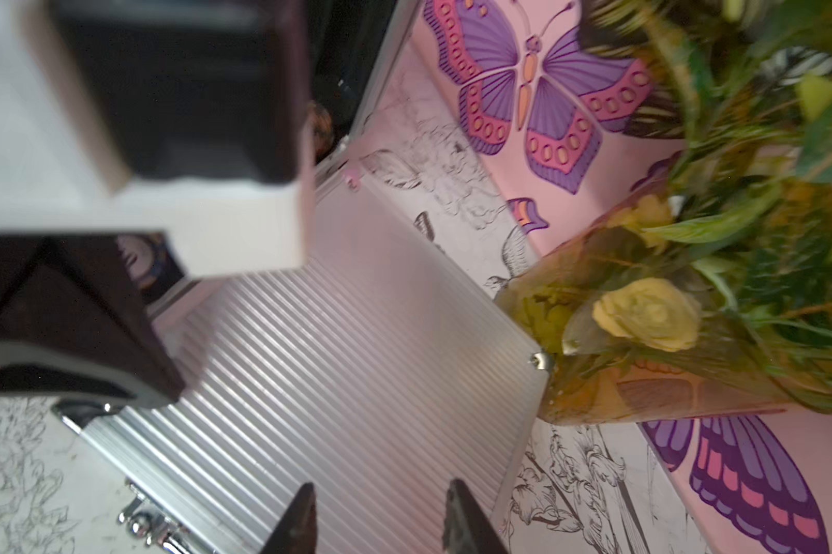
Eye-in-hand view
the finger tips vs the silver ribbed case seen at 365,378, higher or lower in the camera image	Lower
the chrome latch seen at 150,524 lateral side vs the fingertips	Left
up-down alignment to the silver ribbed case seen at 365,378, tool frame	Down: 3.6 centimetres
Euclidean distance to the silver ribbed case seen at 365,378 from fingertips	10.5 centimetres
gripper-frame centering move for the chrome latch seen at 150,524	Left: 11.8 centimetres / down: 8.3 centimetres
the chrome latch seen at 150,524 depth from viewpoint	17.5 centimetres
